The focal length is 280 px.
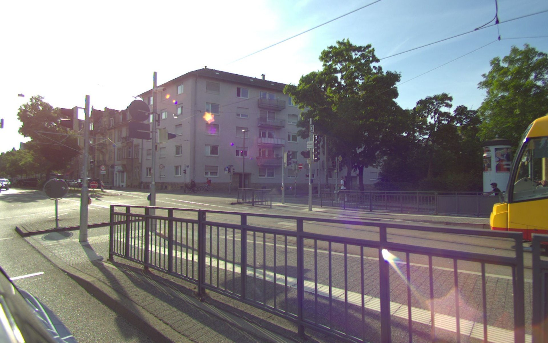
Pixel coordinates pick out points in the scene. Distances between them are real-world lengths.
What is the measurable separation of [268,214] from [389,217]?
5417 millimetres

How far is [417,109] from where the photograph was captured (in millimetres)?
23448

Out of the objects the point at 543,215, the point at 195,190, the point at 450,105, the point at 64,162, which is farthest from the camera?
the point at 64,162

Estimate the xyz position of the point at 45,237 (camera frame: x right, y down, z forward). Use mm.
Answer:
(-6162, 1795, 7824)

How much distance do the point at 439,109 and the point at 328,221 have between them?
1666cm

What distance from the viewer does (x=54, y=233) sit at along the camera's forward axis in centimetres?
808

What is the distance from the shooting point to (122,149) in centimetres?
5121

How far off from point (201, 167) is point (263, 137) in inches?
547

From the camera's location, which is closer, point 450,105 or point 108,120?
point 450,105

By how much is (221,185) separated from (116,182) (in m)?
26.7

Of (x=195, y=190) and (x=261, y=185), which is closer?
(x=195, y=190)

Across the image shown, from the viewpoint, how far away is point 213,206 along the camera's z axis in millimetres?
17994

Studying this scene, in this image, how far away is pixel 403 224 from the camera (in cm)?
1020

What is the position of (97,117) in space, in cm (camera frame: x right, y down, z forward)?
(-4038, -1216, 6682)

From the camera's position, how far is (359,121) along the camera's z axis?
20283mm

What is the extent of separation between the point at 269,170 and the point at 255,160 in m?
2.76

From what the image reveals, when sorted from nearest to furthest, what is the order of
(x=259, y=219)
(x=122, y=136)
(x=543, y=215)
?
(x=543, y=215), (x=259, y=219), (x=122, y=136)

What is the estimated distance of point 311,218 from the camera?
12410mm

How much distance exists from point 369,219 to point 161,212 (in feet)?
32.6

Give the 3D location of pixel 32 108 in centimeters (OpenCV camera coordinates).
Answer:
(-3181, -809, 3826)

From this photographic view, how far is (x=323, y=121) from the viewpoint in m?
21.3

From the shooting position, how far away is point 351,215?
12899 mm
